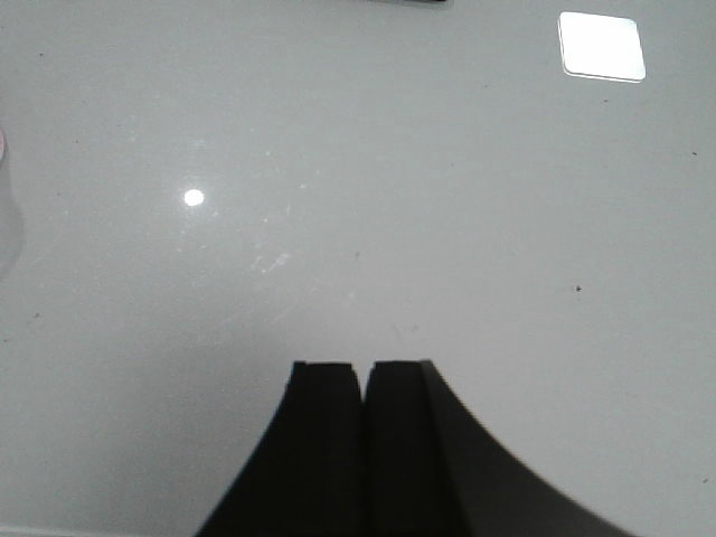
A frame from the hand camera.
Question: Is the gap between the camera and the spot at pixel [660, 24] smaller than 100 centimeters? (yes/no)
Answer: yes

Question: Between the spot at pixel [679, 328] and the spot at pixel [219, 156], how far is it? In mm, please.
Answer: 333 millimeters

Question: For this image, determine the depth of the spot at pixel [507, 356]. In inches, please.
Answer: 13.6 inches

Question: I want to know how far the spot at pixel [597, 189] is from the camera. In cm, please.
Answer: 40.8 centimeters

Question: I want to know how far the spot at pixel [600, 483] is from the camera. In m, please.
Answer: 0.317 meters

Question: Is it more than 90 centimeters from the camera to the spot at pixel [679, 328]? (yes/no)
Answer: no

